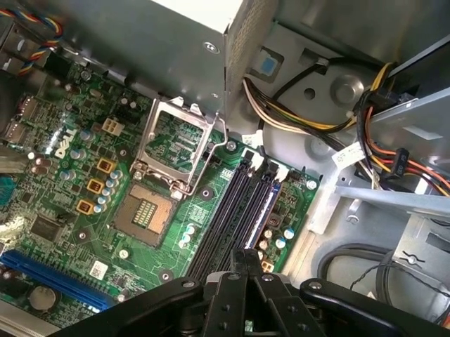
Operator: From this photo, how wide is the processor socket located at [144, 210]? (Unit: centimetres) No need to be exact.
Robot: Probably around 4 centimetres.
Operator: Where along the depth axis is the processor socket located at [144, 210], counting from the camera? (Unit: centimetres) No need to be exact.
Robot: Close to 22 centimetres.
